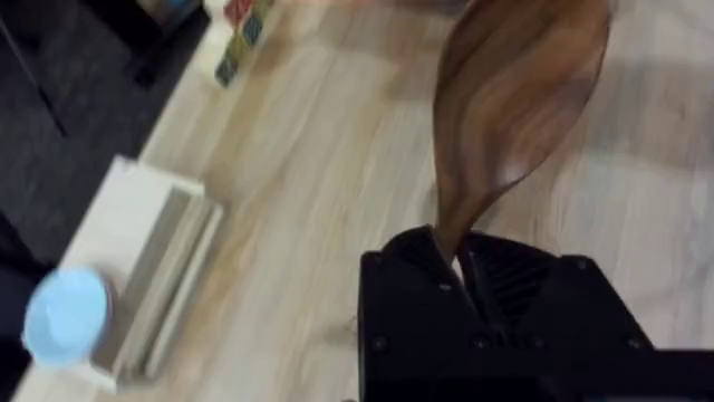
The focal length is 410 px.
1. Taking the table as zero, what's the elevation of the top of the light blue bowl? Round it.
Its top is 3 in up.
